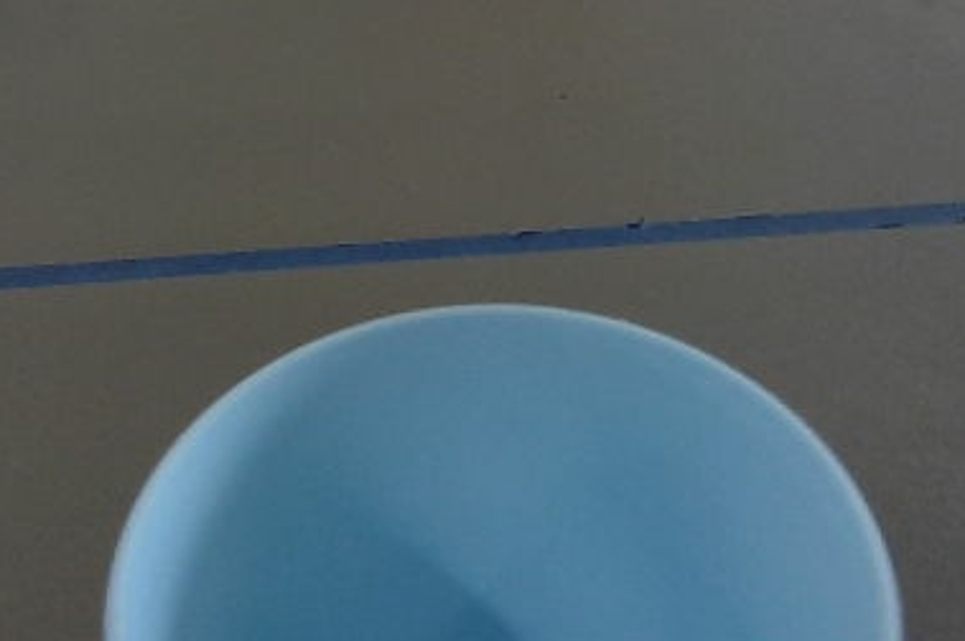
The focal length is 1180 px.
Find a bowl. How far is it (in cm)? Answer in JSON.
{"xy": [502, 543], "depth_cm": 15.9}
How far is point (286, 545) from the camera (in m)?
0.15
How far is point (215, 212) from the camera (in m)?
0.33
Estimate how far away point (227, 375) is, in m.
0.27
